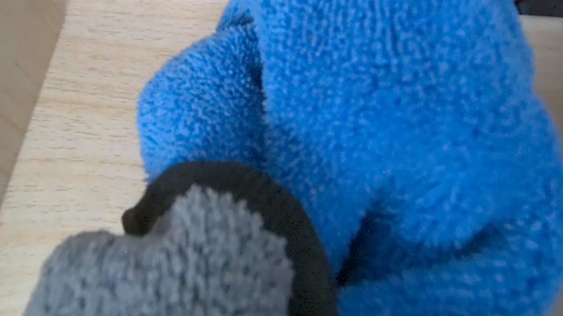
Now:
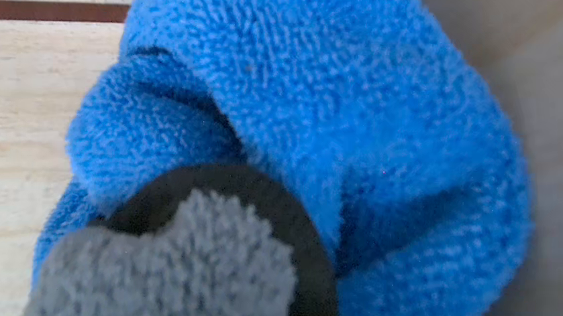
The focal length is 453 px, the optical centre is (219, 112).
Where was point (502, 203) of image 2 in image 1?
moved
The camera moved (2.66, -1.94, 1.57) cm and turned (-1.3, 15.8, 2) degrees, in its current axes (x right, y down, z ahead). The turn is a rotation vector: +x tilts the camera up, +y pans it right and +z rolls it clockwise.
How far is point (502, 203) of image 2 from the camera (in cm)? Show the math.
Same point in image 1: it moved, so can't triangulate
Estimated depth ≈ 7.0 cm
